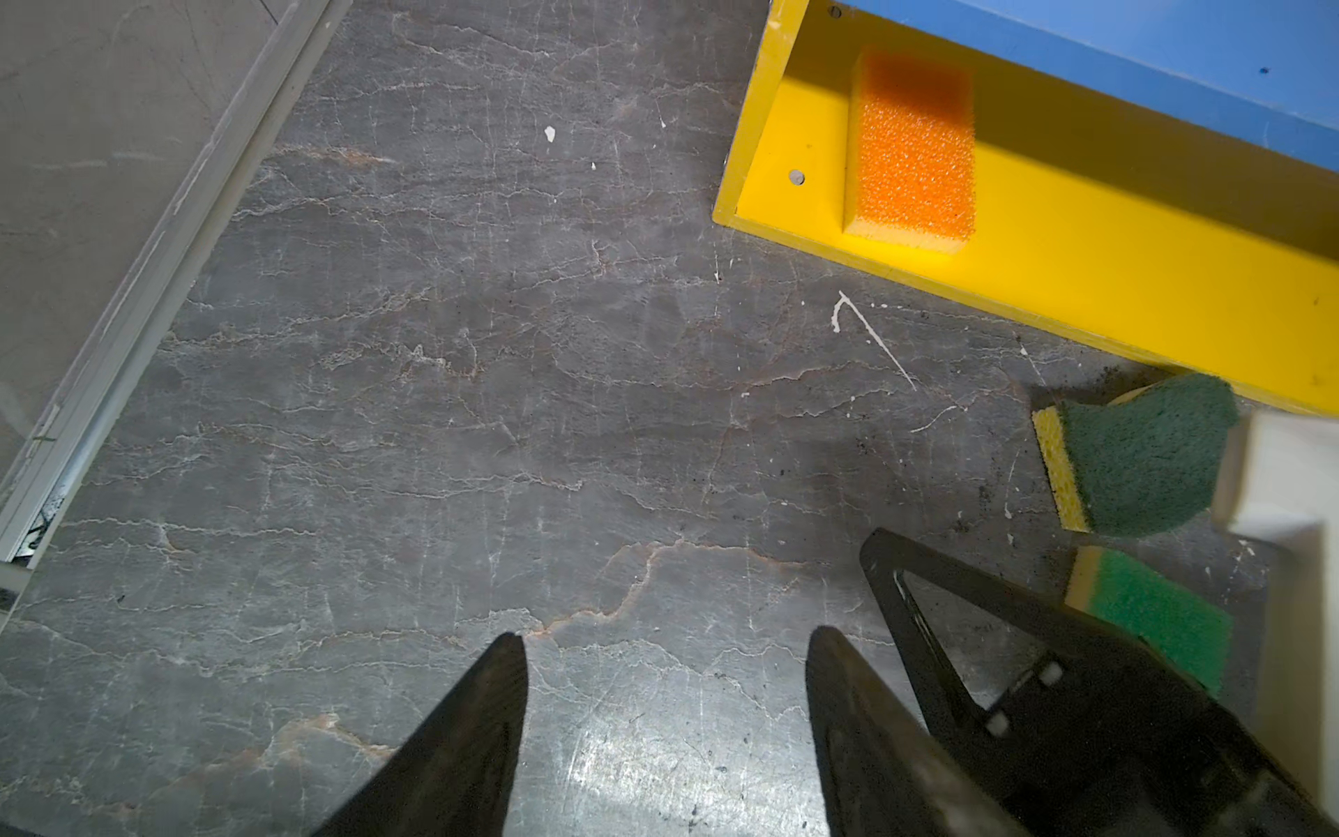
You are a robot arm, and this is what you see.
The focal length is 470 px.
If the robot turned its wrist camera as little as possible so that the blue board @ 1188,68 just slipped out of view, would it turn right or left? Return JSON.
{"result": "left"}
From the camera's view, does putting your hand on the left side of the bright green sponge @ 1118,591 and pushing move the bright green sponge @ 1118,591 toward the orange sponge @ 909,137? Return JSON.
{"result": "no"}
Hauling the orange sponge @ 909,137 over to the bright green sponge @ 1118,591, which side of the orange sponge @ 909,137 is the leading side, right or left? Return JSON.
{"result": "right"}
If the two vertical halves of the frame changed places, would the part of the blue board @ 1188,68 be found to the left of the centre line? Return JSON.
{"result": "yes"}
